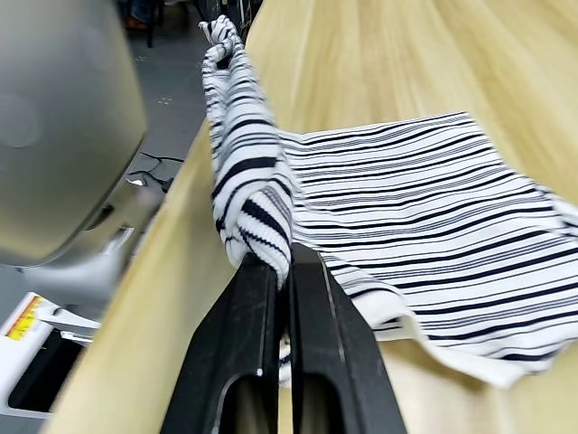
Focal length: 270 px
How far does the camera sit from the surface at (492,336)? 15.9 cm
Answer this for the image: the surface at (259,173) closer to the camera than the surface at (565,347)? yes
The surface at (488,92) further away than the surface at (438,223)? yes
